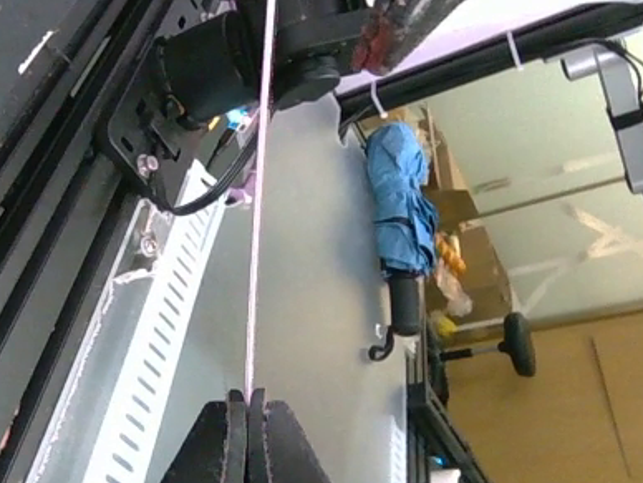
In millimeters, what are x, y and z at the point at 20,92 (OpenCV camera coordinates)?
(-155, -77, 317)

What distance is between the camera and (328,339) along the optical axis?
603 millimetres

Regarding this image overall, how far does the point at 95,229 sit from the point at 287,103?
0.472ft

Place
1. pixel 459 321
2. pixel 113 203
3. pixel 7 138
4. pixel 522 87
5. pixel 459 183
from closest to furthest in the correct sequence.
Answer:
pixel 7 138 < pixel 113 203 < pixel 522 87 < pixel 459 183 < pixel 459 321

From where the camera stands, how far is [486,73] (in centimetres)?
75.9

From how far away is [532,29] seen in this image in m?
0.723

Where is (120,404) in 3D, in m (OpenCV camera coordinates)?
(-0.104, 0.084, 0.329)

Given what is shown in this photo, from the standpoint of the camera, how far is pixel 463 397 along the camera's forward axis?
13.099 ft

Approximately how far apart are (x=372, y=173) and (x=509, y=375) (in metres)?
3.427

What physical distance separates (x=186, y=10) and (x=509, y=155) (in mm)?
3287

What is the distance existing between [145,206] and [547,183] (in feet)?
11.549

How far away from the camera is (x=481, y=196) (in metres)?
3.750

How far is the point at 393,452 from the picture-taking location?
2.247 feet

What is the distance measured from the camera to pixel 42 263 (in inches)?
11.89

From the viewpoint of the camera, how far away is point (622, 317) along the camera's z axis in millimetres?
3994

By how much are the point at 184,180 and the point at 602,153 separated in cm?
343.2

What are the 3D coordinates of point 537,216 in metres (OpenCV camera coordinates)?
(1.183, -0.142, 3.755)

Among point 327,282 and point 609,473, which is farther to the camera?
point 609,473

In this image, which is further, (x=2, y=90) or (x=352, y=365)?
(x=352, y=365)

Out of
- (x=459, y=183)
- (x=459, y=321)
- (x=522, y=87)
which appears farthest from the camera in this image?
(x=459, y=321)

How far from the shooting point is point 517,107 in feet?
11.156

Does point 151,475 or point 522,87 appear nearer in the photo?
point 151,475

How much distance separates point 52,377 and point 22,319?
0.031 metres
